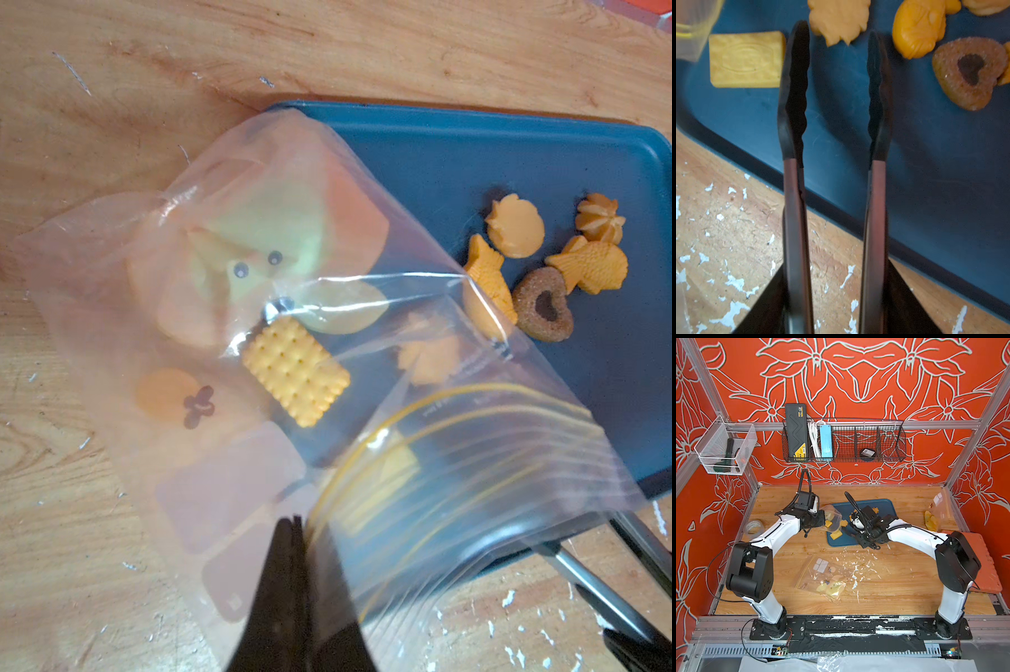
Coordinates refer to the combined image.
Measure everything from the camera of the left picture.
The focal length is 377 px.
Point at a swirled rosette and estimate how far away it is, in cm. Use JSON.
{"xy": [600, 219], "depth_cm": 28.1}
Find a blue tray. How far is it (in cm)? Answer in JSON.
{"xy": [670, 372], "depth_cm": 30.8}
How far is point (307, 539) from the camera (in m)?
0.084
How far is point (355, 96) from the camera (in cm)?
24.5
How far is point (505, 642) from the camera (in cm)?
23.5
